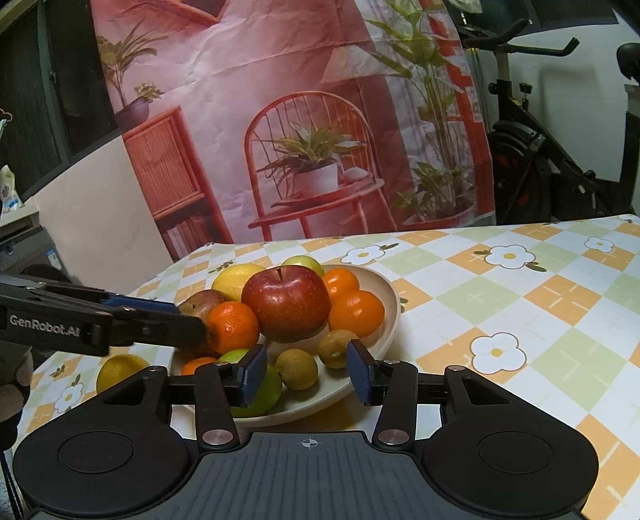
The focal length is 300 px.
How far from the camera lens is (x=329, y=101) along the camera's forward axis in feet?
2.641

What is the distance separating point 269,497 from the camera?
0.128ft

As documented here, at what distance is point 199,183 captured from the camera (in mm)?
826

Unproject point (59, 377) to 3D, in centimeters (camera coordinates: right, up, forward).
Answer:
(-36.8, -14.7, 31.3)

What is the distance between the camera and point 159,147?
0.754 m

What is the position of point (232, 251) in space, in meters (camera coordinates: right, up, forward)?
(-0.146, 0.056, 0.575)

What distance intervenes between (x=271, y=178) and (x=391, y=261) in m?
0.642

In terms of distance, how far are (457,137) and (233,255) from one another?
0.923 meters

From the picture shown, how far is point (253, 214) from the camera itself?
90.3 centimetres

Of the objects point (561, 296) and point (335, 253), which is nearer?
point (561, 296)

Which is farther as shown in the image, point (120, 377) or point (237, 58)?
point (237, 58)

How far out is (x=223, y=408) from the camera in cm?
7.0

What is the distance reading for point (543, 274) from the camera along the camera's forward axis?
0.210 meters

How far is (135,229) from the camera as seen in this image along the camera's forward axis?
3.667ft

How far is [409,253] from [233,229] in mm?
676

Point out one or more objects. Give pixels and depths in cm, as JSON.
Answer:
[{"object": "cream bowl", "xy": [384, 288], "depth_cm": 24.0}, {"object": "loose yellow fruit", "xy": [120, 370], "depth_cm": 19.6}, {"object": "printed backdrop", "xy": [280, 140], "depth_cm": 82.9}, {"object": "red apple", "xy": [286, 304], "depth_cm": 21.5}]

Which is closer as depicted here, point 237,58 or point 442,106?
point 237,58

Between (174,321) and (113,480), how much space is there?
128mm
